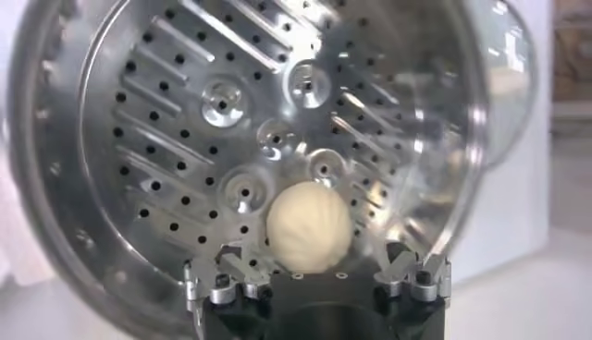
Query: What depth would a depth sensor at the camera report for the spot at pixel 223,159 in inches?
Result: Approximately 9.7 in.
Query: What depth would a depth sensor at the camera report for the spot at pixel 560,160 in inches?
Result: Approximately 43.3 in.
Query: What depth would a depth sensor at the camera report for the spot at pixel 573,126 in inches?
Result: Approximately 52.9 in.
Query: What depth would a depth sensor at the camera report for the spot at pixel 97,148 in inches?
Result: Approximately 8.1 in.
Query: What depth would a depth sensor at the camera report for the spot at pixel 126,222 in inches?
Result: Approximately 8.7 in.
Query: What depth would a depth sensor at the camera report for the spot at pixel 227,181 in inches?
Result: Approximately 9.8 in.
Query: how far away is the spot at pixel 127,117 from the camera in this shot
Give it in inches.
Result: Approximately 8.6 in.
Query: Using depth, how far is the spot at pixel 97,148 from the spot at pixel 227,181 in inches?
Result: Approximately 3.6 in.
